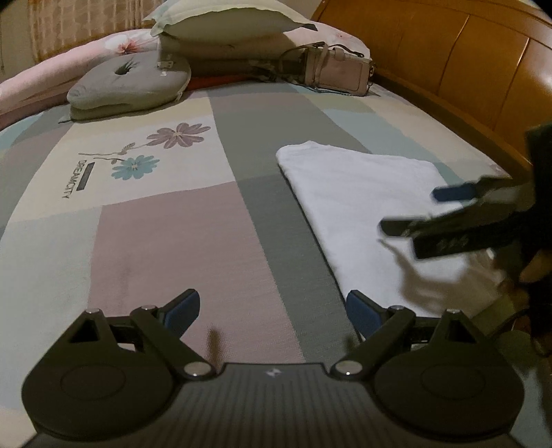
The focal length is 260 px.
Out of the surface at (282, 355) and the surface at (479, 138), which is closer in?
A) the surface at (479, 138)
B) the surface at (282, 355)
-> B) the surface at (282, 355)
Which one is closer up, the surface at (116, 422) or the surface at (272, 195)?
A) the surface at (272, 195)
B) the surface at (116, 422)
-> B) the surface at (116, 422)
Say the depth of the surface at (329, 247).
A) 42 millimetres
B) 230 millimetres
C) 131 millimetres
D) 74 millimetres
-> B) 230 millimetres
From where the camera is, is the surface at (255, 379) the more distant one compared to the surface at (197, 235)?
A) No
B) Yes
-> A) No
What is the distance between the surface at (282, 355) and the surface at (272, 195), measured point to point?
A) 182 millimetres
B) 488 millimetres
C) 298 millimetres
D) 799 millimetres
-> A) 182 millimetres
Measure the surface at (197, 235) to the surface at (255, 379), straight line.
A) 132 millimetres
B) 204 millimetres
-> B) 204 millimetres
